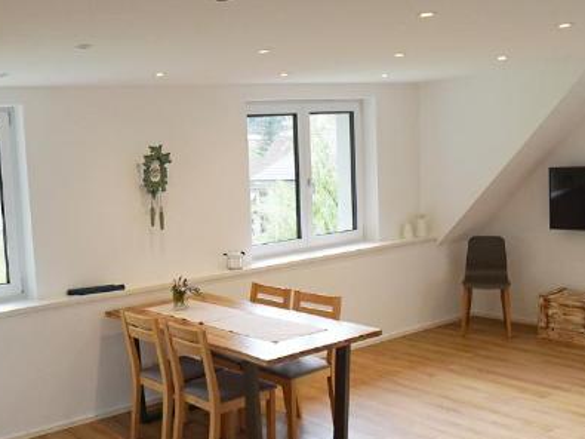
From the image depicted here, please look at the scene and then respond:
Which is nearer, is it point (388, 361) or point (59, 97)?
point (59, 97)

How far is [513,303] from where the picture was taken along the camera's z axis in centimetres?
765

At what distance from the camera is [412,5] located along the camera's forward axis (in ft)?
9.95

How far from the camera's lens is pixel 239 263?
599cm

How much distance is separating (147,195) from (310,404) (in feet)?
6.04

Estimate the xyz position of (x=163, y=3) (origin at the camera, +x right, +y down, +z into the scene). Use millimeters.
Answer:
(-421, -684, 2562)

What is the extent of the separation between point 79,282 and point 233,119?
1.77 m

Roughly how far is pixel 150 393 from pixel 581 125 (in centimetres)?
417

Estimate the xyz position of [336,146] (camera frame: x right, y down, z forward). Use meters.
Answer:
(0.35, -0.63, 7.22)

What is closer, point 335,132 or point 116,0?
point 116,0

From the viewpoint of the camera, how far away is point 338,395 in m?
4.54

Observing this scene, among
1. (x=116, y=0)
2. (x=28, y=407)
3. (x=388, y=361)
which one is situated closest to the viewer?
(x=116, y=0)

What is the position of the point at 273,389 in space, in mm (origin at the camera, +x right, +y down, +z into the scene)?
(-117, 958, 4436)

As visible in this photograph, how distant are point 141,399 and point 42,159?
1665 mm

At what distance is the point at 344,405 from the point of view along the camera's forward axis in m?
4.53

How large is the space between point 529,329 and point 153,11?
557cm

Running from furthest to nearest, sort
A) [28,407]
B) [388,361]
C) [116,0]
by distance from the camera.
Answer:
1. [388,361]
2. [28,407]
3. [116,0]

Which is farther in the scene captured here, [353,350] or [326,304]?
[353,350]

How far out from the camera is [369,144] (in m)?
7.28

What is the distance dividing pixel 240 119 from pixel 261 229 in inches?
36.7

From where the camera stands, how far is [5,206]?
496 cm

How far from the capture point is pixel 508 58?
5.66m

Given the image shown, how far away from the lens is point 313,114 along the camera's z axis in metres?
6.94
